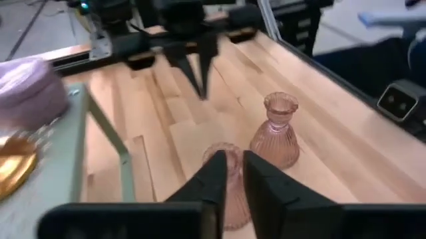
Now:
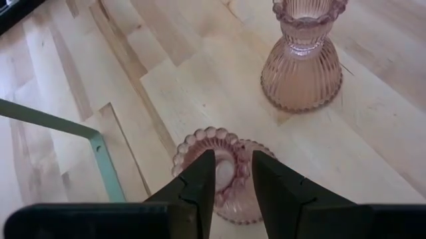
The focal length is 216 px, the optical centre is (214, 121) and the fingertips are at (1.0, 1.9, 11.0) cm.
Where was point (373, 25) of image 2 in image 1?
[321, 130]
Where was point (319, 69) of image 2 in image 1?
[285, 143]
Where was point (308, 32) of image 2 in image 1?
[280, 117]
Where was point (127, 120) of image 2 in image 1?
[152, 149]
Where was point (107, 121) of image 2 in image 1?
[136, 146]
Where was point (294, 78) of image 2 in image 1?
[270, 145]
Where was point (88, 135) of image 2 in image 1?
[121, 151]
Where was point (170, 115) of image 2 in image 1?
[185, 154]
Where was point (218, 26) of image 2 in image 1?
[230, 108]
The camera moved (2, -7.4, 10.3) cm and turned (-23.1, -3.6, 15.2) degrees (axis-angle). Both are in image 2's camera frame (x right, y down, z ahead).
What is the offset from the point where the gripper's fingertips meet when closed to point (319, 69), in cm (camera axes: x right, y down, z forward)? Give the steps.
In image 1: (285, 143)
Lens distortion: small
With the camera's turn undone = (285, 143) rotated by (23.1, 3.6, -15.2) degrees = (297, 31)
Parallax in y = 31 - 69 = -38 px
Pixels from centre = 31 - 121 = -90 px
Depth = (focal length * move down - pixels from centre * move ahead) / parallax = (216 * (-7.4) - (-90) * 10.3) / (-38) = (-1598.4 - (-927)) / (-38) = -671.4 / (-38) = 17.7 cm
Right of the camera = (x - centre x) * depth / focal length = (319 - 214) * 17.7 / 216 = 8.6 cm
Down from the camera = (y - centre y) * depth / focal length = (69 - 121) * 17.7 / 216 = -4.3 cm
Offset = (right, down, depth) - fingertips = (8.6, -4.3, 17.7) - (1.0, 1.9, 11.0) = (7.6, -6.2, 6.7) cm
If I closed now, would that point be between the fingertips? no
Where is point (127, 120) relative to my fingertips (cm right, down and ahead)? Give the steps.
In image 1: (152, 149)
Lens distortion: small
With the camera's turn undone = (152, 149) rotated by (23.1, 3.6, -15.2) degrees = (163, 75)
Parallax in y = 75 - 120 = -45 px
Pixels from centre = 75 - 121 = -46 px
Depth = (focal length * move down - pixels from centre * move ahead) / parallax = (216 * (-7.4) - (-46) * 10.3) / (-45) = (-1598.4 - (-473.8)) / (-45) = -1124.6 / (-45) = 25.0 cm
Right of the camera = (x - centre x) * depth / focal length = (127 - 214) * 25.0 / 216 = -10.1 cm
Down from the camera = (y - centre y) * depth / focal length = (120 - 121) * 25.0 / 216 = -0.1 cm
Offset = (right, down, depth) - fingertips = (-10.1, -0.1, 25.0) - (1.0, 1.9, 11.0) = (-11.1, -2.0, 14.0) cm
If I closed now, would that point be between the fingertips? no
